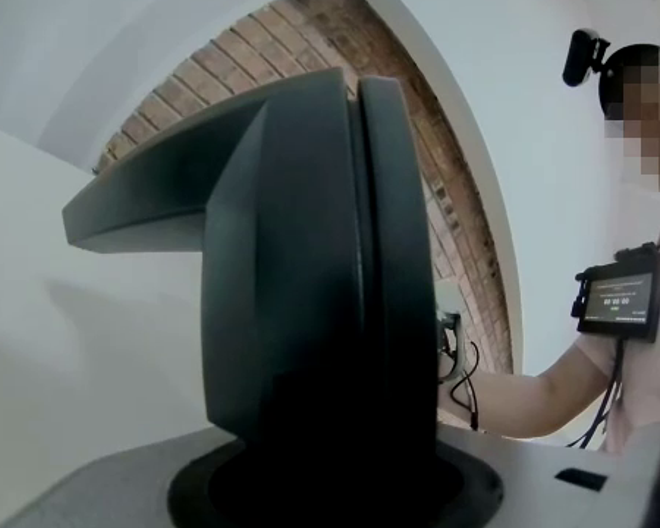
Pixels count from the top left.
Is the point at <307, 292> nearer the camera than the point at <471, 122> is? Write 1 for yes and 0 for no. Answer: 1
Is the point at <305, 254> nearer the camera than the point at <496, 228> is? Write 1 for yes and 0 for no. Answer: 1
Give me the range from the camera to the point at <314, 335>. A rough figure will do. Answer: Somewhere near 6 cm.
